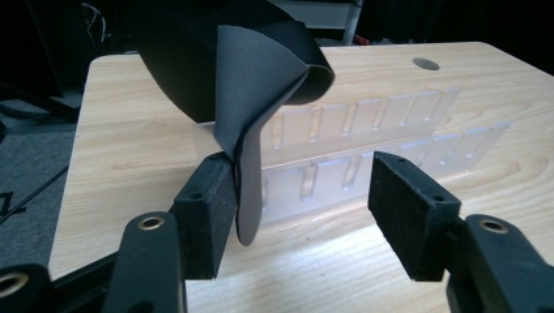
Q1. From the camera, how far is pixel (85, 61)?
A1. 50.1 in.

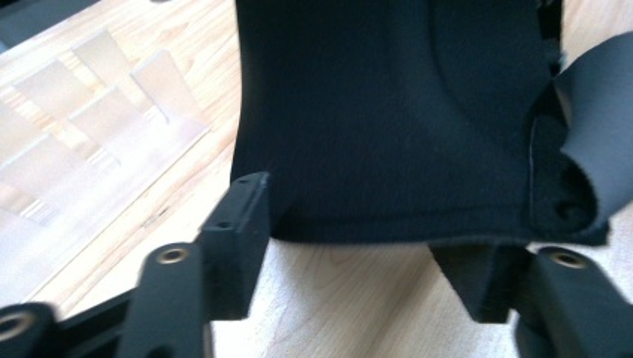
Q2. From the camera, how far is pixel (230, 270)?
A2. 2.8 in.

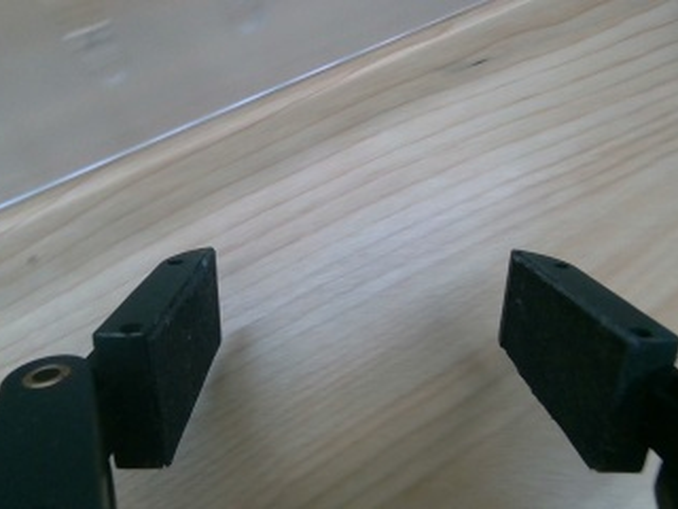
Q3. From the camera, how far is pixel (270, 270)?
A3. 4.7 in.

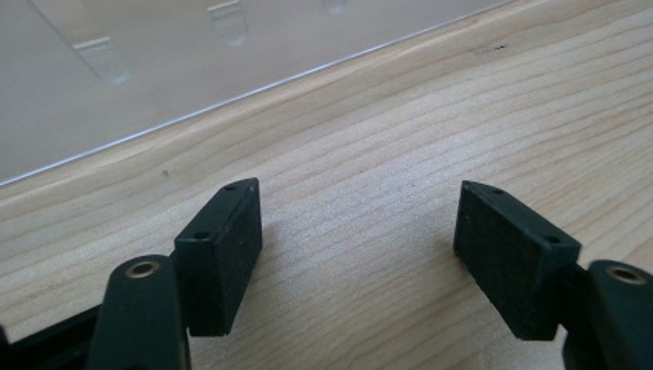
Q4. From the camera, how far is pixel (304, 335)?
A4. 3.7 in.

